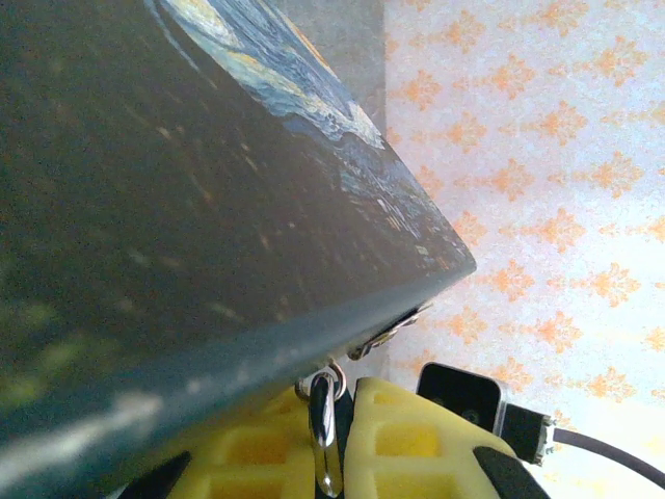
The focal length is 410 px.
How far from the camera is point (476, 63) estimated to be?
0.583 meters

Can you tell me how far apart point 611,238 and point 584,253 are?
0.036 metres

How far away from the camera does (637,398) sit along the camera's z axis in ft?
1.778

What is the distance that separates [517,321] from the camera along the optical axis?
0.593 metres

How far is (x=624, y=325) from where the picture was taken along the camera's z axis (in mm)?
540

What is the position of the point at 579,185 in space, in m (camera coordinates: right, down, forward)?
(0.339, -0.087, 0.546)

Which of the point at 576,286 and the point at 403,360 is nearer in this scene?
the point at 576,286

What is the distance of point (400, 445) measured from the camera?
0.239 ft

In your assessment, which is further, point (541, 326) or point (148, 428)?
point (541, 326)

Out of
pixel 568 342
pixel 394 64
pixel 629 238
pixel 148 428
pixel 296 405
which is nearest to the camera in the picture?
pixel 148 428

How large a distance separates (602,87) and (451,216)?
0.821 ft

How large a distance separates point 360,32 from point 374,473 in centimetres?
47.6

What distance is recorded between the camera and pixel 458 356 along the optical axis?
63.1cm

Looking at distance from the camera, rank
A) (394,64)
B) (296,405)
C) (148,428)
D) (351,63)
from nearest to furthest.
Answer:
(148,428)
(296,405)
(351,63)
(394,64)

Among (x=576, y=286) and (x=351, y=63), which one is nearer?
(x=351, y=63)

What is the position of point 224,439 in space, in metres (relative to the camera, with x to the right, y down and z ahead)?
(-0.017, 0.031, 0.066)

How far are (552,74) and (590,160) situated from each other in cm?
12.7

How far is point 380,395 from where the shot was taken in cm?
8.1

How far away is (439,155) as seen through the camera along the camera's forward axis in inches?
24.27

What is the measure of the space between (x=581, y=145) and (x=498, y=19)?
0.210 m

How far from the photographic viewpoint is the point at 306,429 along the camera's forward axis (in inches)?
2.68

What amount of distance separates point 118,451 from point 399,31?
0.693m

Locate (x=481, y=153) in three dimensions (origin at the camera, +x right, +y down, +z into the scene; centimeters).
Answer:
(22.4, -14.1, 59.2)
